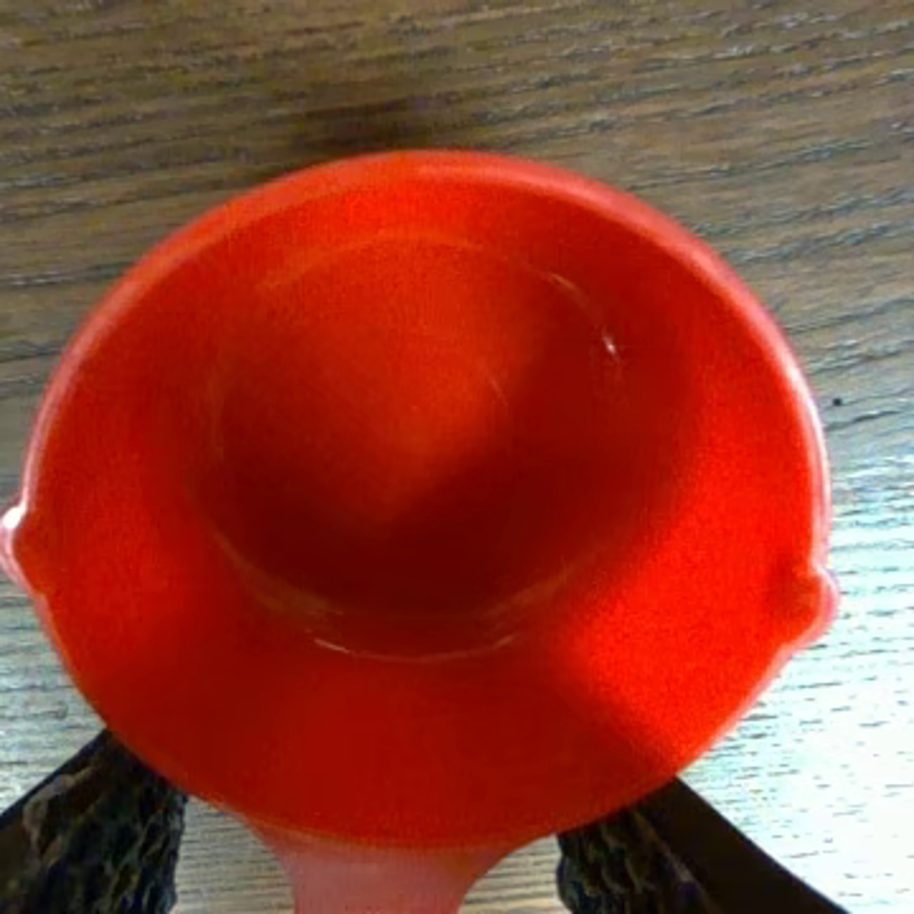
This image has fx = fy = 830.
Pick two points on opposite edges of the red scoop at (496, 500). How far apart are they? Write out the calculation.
True size: about 5.8 cm
Endpoints: (26, 500), (826, 500)
Size in pixels = 826 - 26 = 800 px
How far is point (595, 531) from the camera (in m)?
0.085
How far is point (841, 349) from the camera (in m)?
0.088
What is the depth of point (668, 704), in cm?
6.9
